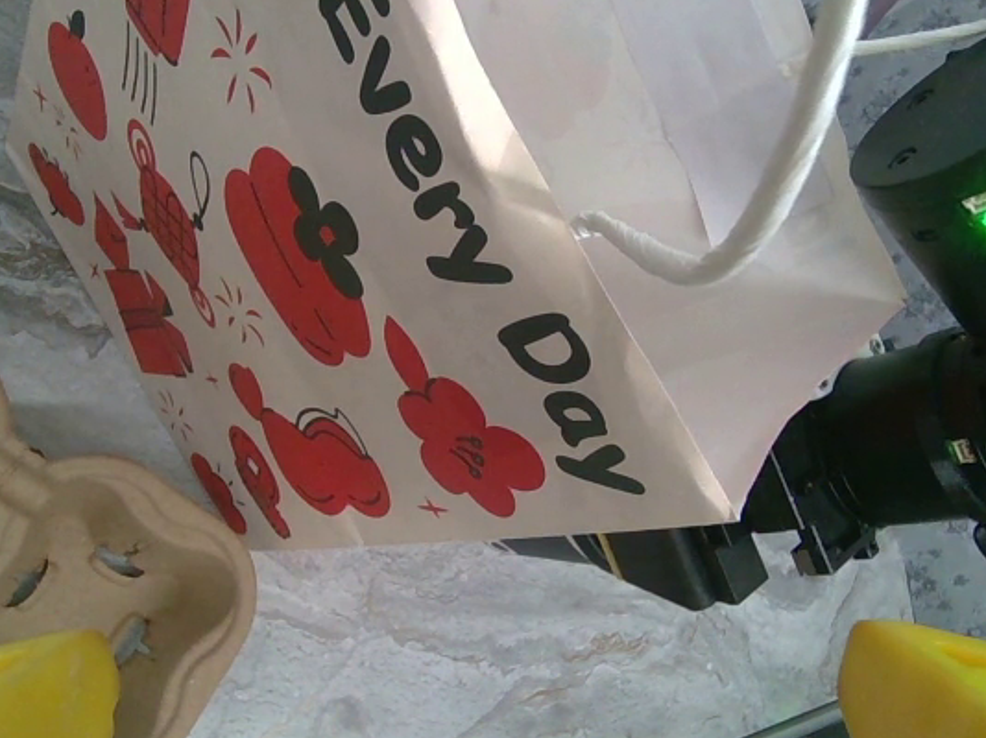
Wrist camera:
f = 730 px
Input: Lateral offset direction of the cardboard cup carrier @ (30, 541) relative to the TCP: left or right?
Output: left
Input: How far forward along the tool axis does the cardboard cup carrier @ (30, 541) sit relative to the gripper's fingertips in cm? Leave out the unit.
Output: 14.1
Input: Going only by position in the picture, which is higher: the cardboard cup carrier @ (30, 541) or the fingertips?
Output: the cardboard cup carrier @ (30, 541)
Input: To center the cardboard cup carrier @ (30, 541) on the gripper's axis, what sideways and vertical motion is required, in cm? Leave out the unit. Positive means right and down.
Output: -16.0, 8.9
